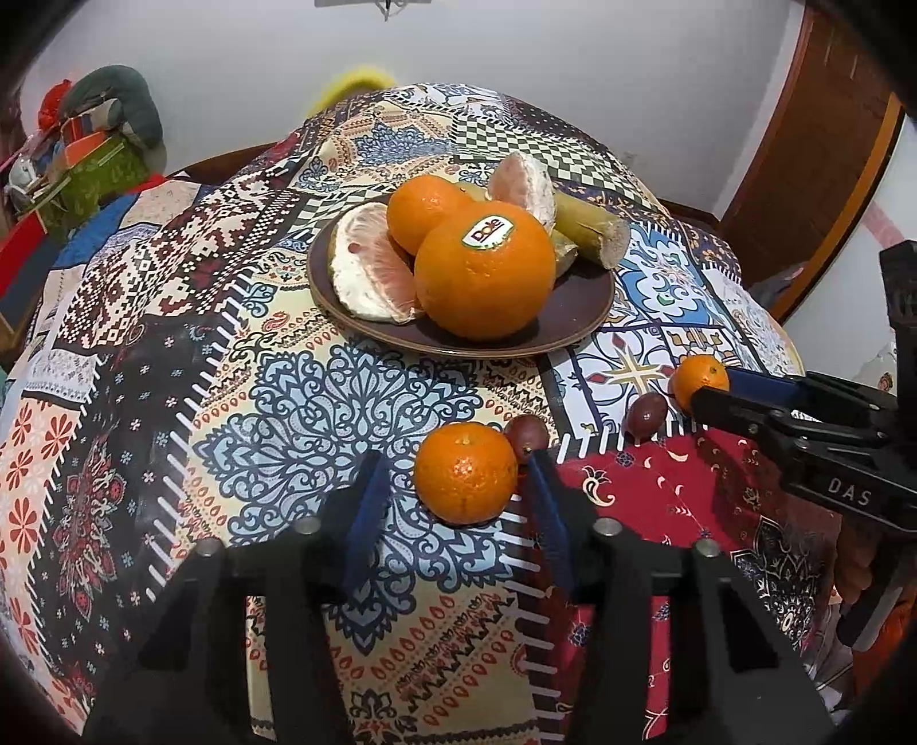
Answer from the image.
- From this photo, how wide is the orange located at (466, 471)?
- 3.6 centimetres
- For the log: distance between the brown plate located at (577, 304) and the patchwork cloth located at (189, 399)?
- 21.5 centimetres
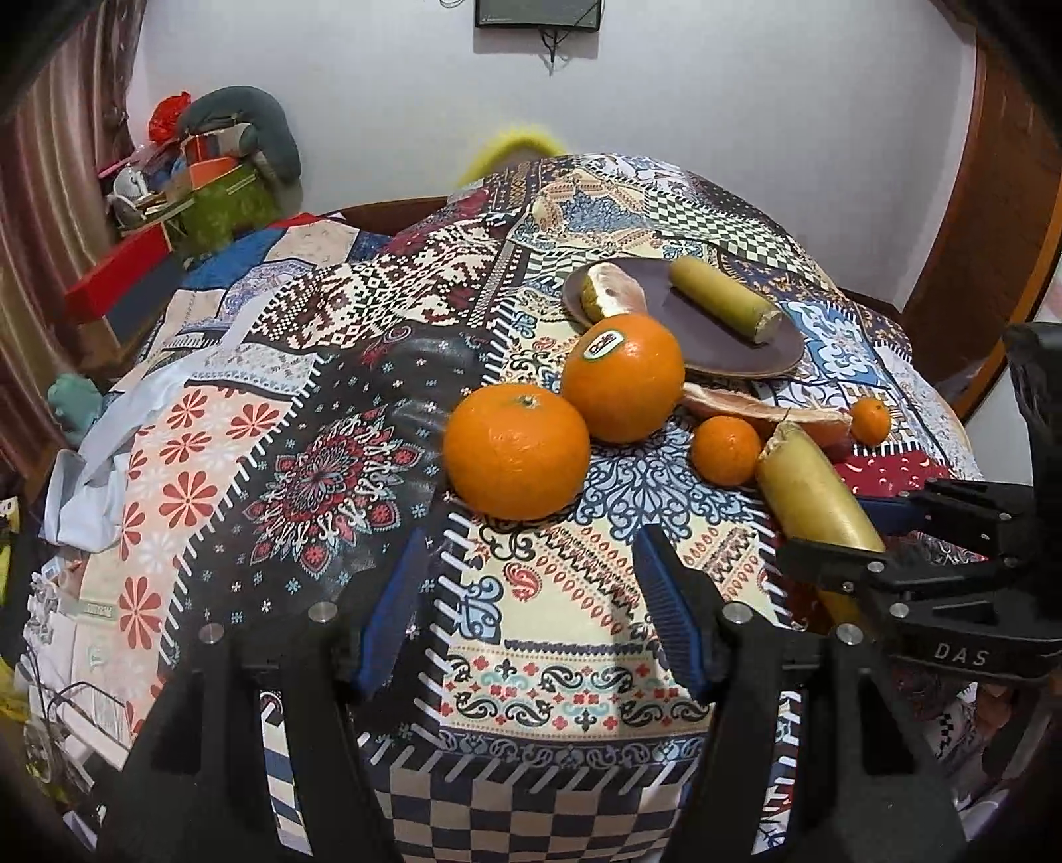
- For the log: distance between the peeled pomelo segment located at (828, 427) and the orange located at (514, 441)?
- 16.1 centimetres
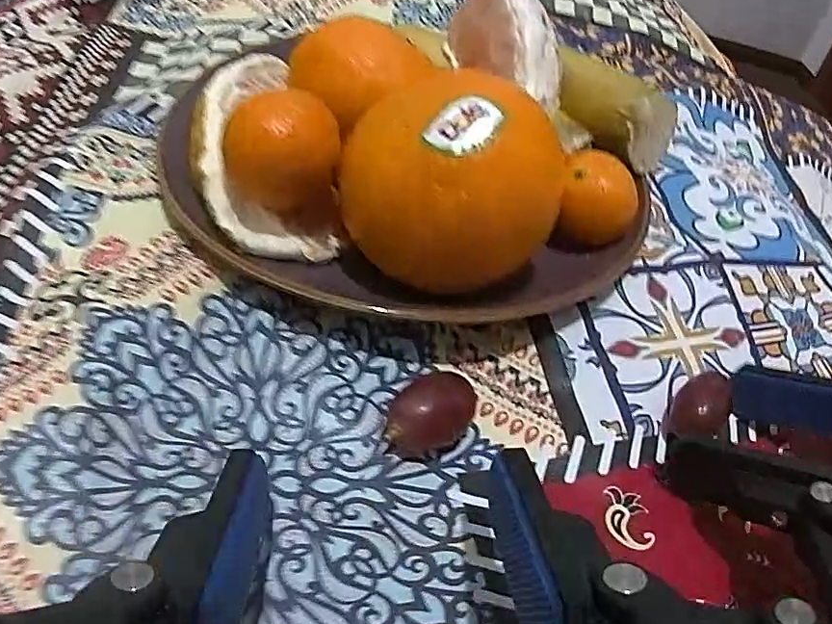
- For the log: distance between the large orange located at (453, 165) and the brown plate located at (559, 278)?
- 6.3 centimetres
